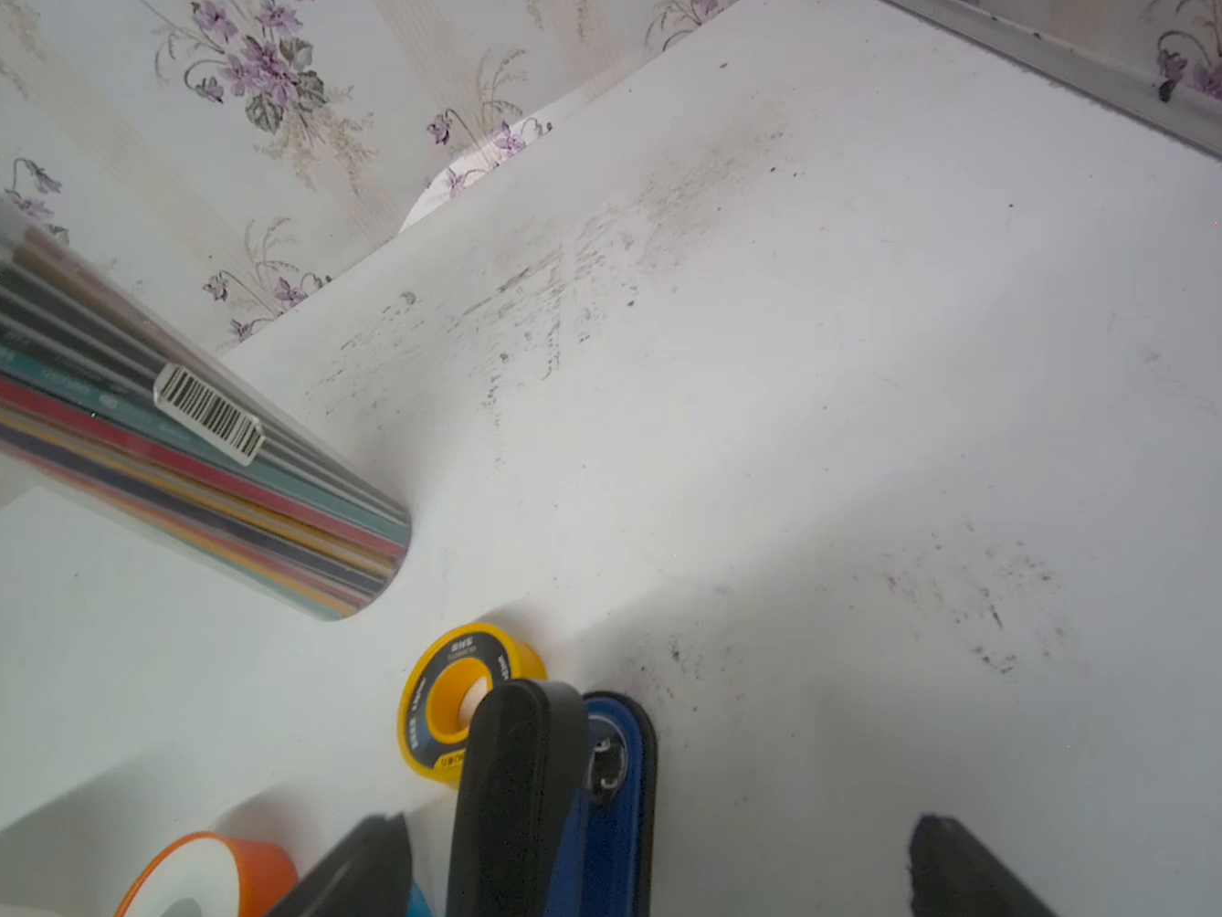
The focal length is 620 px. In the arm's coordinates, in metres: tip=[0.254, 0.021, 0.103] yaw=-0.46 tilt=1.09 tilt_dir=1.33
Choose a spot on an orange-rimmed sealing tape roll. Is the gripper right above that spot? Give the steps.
Orange-rimmed sealing tape roll: pixel (209, 885)
Where the gripper would land: (786, 889)
Error right in the image: about -0.206 m
Error up in the image: about 0.003 m
Image right, in the arm's axes = (cos(yaw), sin(yaw)) = (cos(-0.46), sin(-0.46)) = (0.896, -0.444)
Image up, in the arm's axes = (-sin(yaw), cos(yaw)) = (0.444, 0.896)
Move = error right * image right + error up * image up = -0.206 * (0.896, -0.444) + 0.003 * (0.444, 0.896) = (-0.183, 0.094) m
Goal = tip + move = (0.254, 0.021) + (-0.183, 0.094) = (0.071, 0.115) m
Distance to move = sqrt((-0.183)^2 + 0.094^2) = 0.206 m
Lined up (within 0.02 m)? 0.206 >= 0.02, so no
